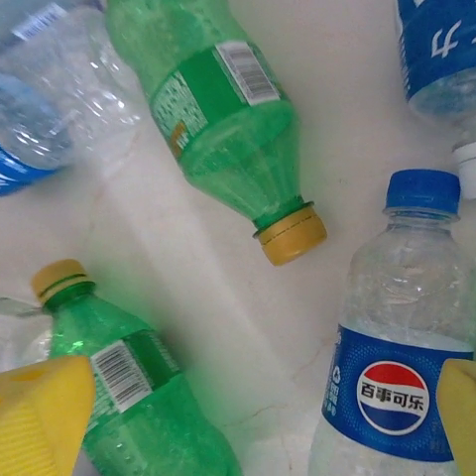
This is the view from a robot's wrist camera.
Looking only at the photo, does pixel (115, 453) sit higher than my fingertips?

No.

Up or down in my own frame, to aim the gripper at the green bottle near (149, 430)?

In the gripper's own frame, the vertical direction toward the green bottle near (149, 430) is down.

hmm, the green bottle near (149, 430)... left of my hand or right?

With the gripper as reference, the green bottle near (149, 430) sits to the left.

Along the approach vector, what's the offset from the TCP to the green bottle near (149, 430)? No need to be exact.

Along the gripper's pointing direction, the green bottle near (149, 430) lies ahead of the fingertips by 5 cm.

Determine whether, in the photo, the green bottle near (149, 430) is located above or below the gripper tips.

In the photo, the green bottle near (149, 430) is below the gripper tips.

